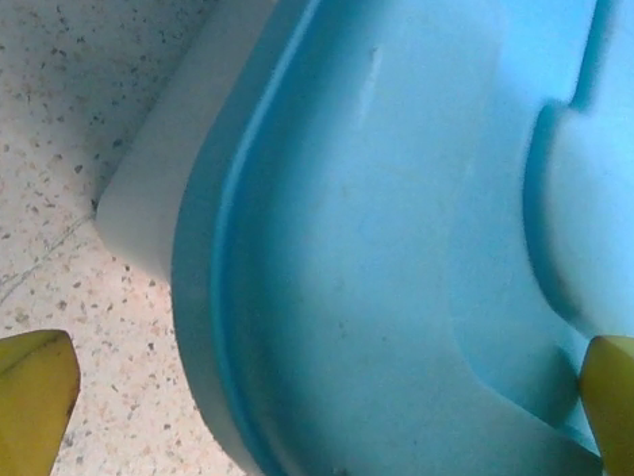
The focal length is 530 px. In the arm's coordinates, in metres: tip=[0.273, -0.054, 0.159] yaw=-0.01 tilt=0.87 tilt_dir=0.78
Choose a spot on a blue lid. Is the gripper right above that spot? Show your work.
Blue lid: at (458, 173)
Where the gripper would land: (326, 363)
Offset right in the image ~ 0.007 m
Offset up in the image ~ 0.032 m
Image right, in the arm's axes = (cos(yaw), sin(yaw)) = (cos(-0.01), sin(-0.01)) = (1.000, -0.010)
Image up, in the arm's axes = (-sin(yaw), cos(yaw)) = (0.010, 1.000)
Move = offset right * image right + offset up * image up = 0.007 * (1.000, -0.010) + 0.032 * (0.010, 1.000) = (0.007, 0.032) m
New position = tip + move = (0.273, -0.054) + (0.007, 0.032) = (0.280, -0.022) m
Length of the move = sqrt(0.007**2 + 0.032**2) = 0.033 m
Lined up (within 0.02 m)? 0.033 >= 0.02, so no
